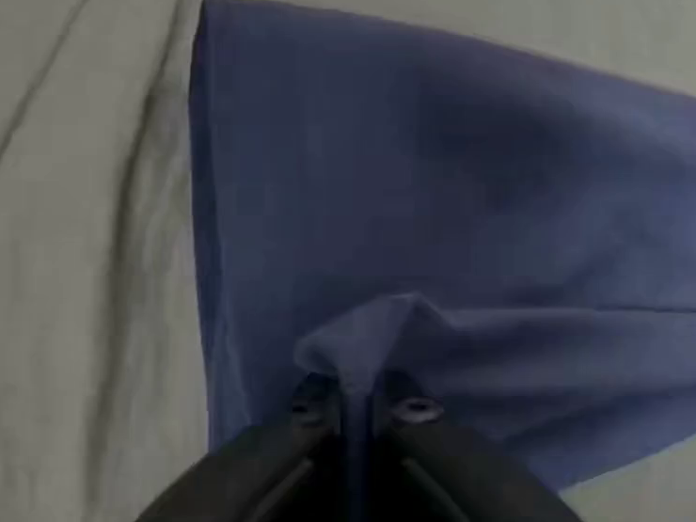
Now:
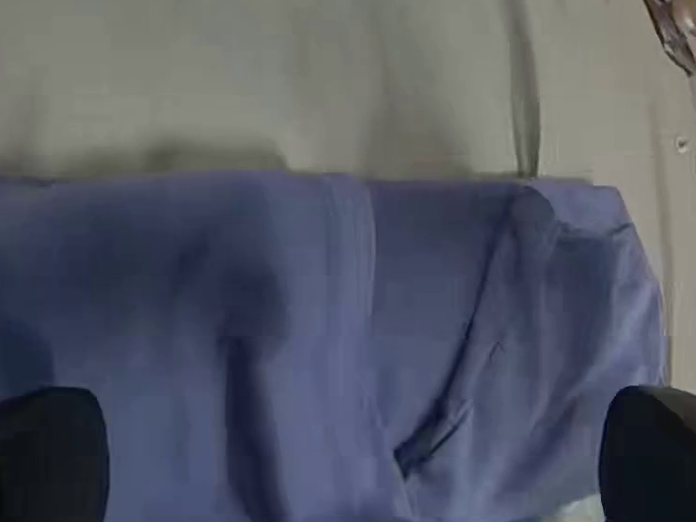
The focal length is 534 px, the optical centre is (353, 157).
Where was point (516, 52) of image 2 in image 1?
out of view
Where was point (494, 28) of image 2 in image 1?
out of view
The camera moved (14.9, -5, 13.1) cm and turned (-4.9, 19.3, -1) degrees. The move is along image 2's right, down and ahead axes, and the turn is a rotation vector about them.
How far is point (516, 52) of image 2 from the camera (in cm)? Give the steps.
In image 1: out of view, so can't triangulate
Depth: about 33.8 cm
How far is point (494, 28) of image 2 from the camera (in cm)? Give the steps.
In image 1: out of view, so can't triangulate
Depth: about 32.8 cm
